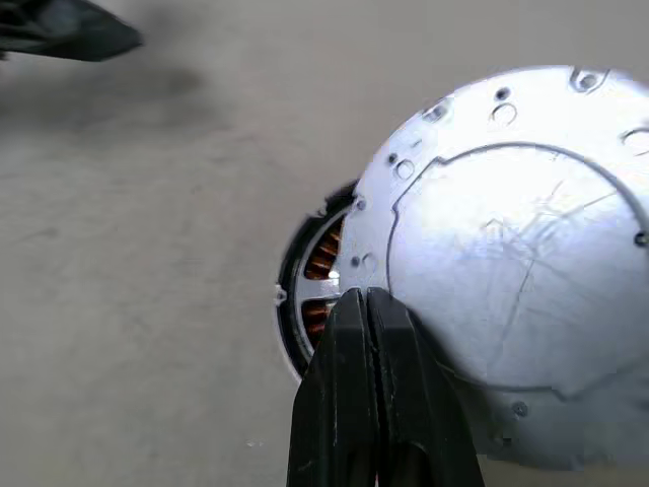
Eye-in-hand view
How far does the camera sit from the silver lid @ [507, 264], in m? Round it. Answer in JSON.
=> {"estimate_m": 0.09}
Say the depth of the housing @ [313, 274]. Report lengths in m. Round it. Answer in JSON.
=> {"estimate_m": 0.13}
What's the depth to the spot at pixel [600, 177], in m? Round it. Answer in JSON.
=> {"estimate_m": 0.08}
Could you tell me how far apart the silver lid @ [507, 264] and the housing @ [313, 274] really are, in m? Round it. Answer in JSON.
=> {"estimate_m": 0.06}
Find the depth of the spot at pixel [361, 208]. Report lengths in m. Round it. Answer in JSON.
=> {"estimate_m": 0.11}
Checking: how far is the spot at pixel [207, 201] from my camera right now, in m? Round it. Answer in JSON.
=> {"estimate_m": 0.19}
